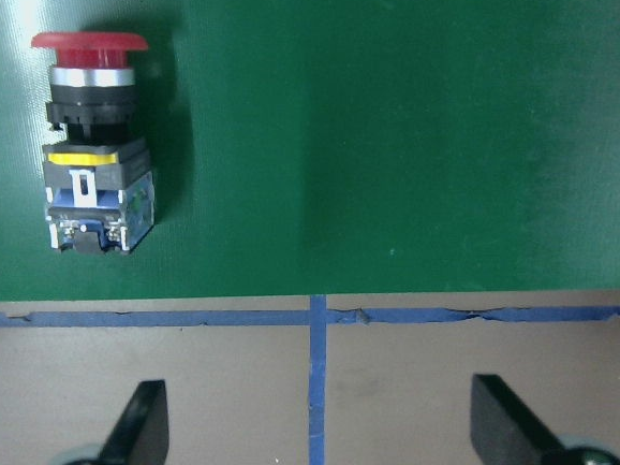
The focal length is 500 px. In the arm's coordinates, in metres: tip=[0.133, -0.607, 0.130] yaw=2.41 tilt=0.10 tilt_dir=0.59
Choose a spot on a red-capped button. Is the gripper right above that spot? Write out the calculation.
Red-capped button: at (87, 51)
Where the gripper would land: (309, 310)
Gap right in the picture ≈ -0.076 m
Gap up in the picture ≈ 0.108 m
Picture right, in the arm's axes = (cos(yaw), sin(yaw)) = (cos(2.41), sin(2.41)) = (-0.744, 0.668)
Picture up, in the arm's axes = (-sin(yaw), cos(yaw)) = (-0.668, -0.744)
Move = gap right × picture right + gap up × picture up = -0.076 × (-0.744, 0.668) + 0.108 × (-0.668, -0.744) = (-0.016, -0.131) m
Target = tip + move = (0.133, -0.607) + (-0.016, -0.131) = (0.117, -0.738) m
Distance to move = √((-0.016)² + (-0.131)²) = 0.132 m
Lined up (within 0.02 m)? 0.132 ≥ 0.02, so no
